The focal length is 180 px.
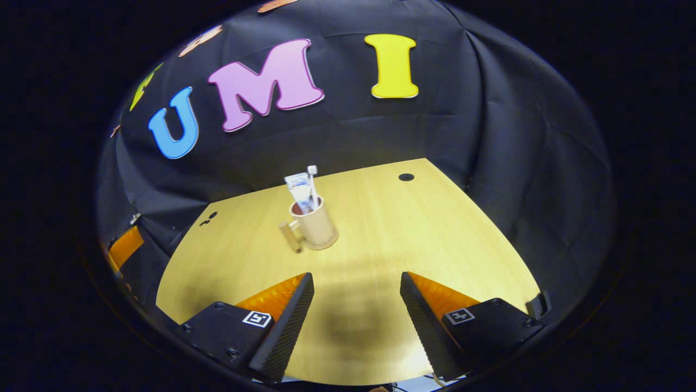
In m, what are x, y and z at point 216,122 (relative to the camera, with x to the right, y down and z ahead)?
(-0.471, -0.314, 0.420)

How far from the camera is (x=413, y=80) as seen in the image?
42.3cm

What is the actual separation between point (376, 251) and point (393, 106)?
1.696ft

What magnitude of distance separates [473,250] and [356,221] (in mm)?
298

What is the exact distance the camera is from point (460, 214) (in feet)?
1.265

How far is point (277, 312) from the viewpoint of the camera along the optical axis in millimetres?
80

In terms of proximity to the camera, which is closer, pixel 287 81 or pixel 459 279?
pixel 459 279

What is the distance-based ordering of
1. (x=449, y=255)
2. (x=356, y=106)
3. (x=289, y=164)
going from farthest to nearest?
(x=289, y=164)
(x=356, y=106)
(x=449, y=255)

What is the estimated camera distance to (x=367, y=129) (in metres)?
0.562

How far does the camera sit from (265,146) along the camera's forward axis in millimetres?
549

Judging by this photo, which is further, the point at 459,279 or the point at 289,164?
the point at 289,164

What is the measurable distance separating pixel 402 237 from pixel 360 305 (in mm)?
191

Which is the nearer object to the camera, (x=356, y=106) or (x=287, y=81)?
(x=287, y=81)

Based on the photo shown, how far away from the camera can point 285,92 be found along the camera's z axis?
413 millimetres

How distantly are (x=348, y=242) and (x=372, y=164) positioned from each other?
0.396 m

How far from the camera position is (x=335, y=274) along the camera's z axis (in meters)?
0.325

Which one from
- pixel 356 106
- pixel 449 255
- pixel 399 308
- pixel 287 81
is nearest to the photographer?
pixel 399 308

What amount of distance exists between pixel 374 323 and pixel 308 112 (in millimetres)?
638

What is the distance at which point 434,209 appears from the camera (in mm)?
425

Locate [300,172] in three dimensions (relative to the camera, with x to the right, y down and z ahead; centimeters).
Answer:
(-19.5, -12.8, 66.9)

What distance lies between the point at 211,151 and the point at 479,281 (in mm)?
929

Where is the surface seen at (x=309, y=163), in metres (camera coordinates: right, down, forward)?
(-0.151, -0.162, 0.639)

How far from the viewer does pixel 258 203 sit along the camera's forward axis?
62.0cm
